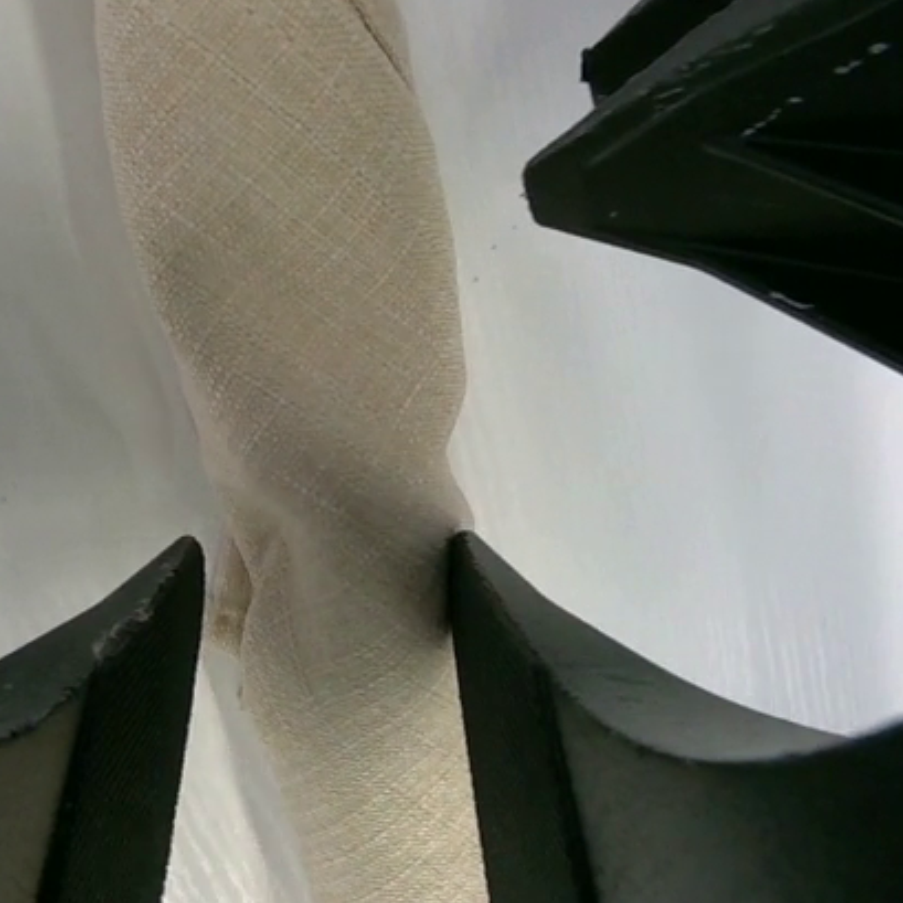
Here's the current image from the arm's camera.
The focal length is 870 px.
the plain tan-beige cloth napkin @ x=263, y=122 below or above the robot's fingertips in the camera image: Above.
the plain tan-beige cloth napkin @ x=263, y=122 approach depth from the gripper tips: 1.3 inches.
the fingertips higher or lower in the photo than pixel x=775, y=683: Higher.
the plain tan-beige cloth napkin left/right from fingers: Left by 0.3 inches.
